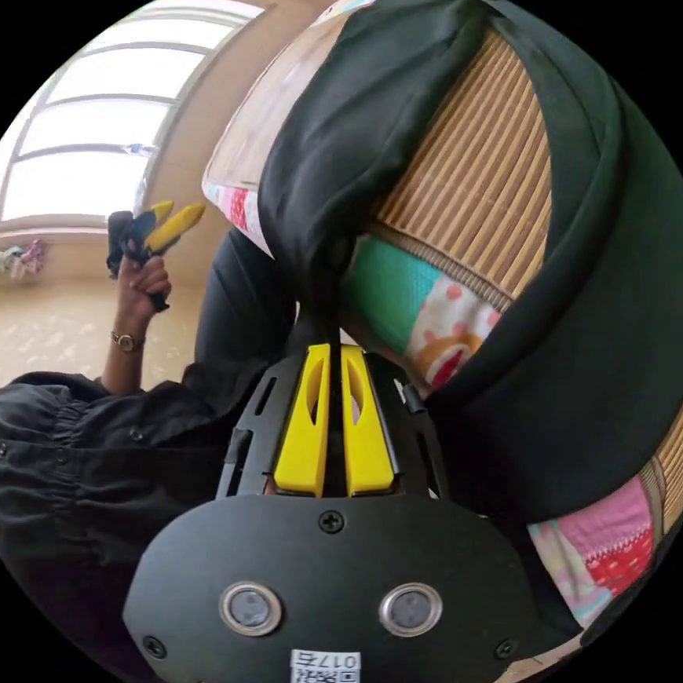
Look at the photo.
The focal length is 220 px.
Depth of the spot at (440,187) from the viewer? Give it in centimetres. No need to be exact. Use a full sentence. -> The range from the camera to the spot at (440,187) is 9 cm.
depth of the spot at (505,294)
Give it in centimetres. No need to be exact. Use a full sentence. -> The spot at (505,294) has a depth from the camera of 8 cm.
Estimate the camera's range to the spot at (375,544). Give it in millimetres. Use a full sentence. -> Along the camera's viewing axis, the spot at (375,544) is 37 mm out.
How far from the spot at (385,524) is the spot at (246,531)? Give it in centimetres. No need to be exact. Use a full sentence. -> The segment joining the spot at (246,531) and the spot at (385,524) has a length of 3 cm.
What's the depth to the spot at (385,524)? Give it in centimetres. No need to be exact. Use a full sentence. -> Relative to the camera, the spot at (385,524) sits at a depth of 4 cm.
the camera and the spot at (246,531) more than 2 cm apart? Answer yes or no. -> yes
